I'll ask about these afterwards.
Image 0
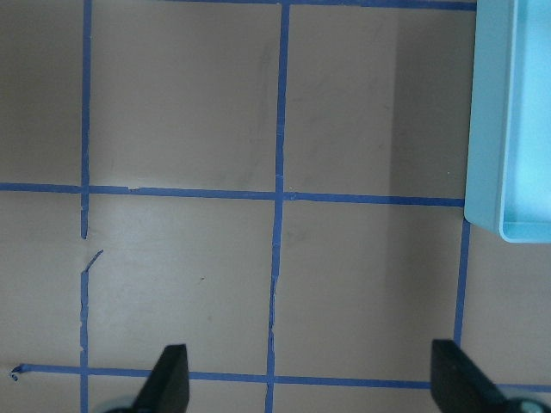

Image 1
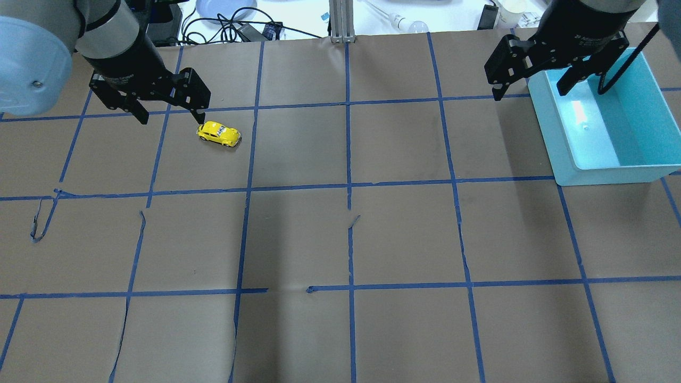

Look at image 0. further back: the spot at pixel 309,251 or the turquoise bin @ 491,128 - The spot at pixel 309,251.
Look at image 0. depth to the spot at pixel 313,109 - 497 millimetres.
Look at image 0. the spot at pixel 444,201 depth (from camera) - 506 millimetres.
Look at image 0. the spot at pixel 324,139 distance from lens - 500 millimetres.
